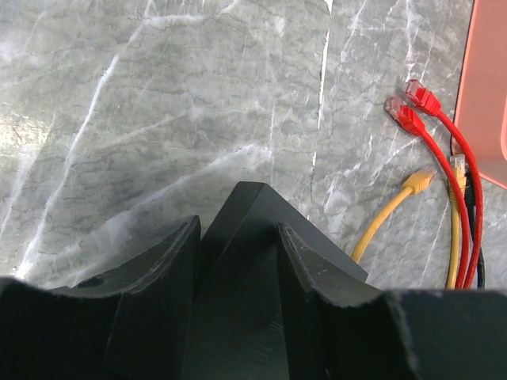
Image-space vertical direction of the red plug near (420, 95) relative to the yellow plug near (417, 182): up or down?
up
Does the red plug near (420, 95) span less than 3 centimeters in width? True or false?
true
